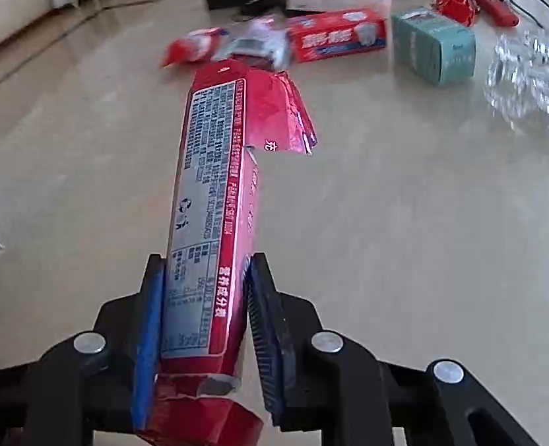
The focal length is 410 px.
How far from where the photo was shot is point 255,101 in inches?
5.17

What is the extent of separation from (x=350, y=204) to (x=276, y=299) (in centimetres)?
17.4

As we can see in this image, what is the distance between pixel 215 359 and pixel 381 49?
40.8cm

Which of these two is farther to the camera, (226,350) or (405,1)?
(405,1)

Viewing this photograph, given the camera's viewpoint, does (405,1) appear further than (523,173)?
Yes

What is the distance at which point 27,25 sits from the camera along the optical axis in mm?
2675

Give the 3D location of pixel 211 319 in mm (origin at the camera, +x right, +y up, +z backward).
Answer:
(-15, -24, -98)

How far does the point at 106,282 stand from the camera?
23.8 cm

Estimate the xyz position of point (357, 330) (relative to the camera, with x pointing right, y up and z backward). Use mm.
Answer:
(43, -55, -198)

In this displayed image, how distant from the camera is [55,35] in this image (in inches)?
99.90

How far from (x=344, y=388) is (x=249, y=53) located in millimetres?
369

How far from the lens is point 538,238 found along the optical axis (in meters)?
0.214

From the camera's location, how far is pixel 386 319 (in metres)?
0.200

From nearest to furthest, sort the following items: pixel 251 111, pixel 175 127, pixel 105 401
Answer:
pixel 105 401
pixel 251 111
pixel 175 127

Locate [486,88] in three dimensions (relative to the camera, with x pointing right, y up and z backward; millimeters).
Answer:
(202, 114, -325)

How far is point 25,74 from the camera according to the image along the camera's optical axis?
6.694ft

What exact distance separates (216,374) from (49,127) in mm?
410

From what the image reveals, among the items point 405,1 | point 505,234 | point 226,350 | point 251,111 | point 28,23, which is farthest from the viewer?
point 28,23

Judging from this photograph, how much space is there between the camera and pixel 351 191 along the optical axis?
0.878ft

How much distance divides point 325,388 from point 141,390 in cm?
3.5

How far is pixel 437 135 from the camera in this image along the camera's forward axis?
0.294 m

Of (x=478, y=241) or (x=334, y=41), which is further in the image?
(x=334, y=41)
